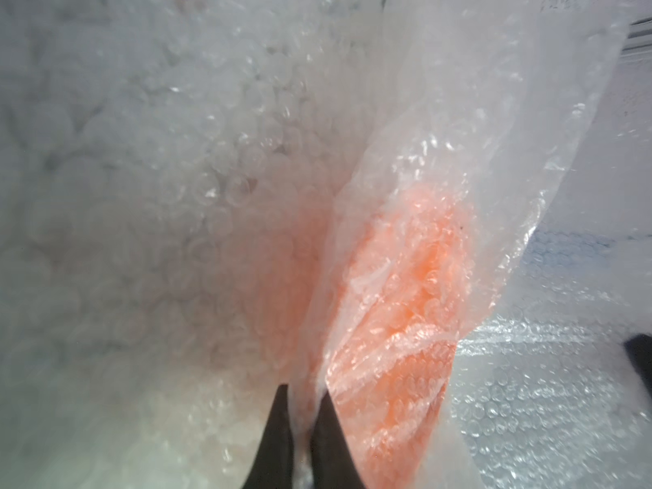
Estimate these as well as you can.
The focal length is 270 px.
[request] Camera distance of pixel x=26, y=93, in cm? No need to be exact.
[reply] Approx. 6 cm.
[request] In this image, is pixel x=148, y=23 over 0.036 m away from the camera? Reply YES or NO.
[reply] YES.
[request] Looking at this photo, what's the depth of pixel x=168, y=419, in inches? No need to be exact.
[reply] Approx. 4 in.
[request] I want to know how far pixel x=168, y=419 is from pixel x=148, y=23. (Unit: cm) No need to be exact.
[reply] Approx. 11 cm.
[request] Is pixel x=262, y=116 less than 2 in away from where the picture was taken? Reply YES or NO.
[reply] NO.
